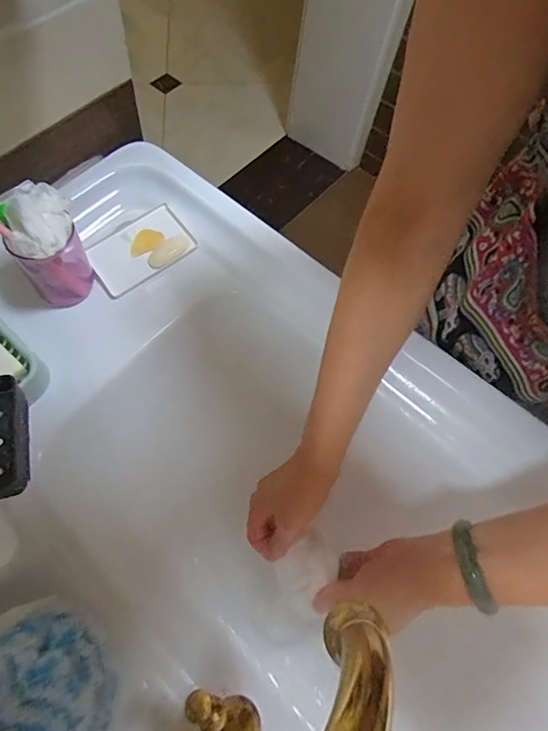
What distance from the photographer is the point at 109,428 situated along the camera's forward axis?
1.614ft

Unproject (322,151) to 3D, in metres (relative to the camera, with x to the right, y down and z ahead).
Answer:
(0.184, -0.826, 1.704)

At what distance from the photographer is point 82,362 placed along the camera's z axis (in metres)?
0.47

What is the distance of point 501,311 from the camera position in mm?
611

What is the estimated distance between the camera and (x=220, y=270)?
0.51 metres

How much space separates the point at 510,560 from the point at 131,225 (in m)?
0.48

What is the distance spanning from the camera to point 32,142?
45.6cm

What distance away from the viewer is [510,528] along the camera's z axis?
0.37m

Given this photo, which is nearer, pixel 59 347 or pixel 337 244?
pixel 59 347

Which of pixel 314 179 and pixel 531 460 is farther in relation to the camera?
pixel 314 179

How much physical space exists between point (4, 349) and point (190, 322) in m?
0.19

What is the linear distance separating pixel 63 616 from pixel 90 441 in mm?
197

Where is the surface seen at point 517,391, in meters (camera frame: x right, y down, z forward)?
(0.310, 0.029, 0.623)

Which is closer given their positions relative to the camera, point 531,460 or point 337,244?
point 531,460

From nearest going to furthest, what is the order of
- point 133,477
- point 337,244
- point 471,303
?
point 133,477 < point 471,303 < point 337,244

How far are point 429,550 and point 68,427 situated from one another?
358mm

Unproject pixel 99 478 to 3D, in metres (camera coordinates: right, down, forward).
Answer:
(-0.191, 0.121, 0.490)

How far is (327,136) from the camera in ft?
5.54

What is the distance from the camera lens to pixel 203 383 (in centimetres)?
53.3

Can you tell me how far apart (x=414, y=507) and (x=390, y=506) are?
0.02 meters

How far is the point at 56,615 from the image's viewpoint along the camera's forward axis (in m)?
0.31

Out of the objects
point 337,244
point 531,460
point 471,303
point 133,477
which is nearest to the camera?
point 531,460

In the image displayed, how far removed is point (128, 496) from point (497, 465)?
38.3 cm
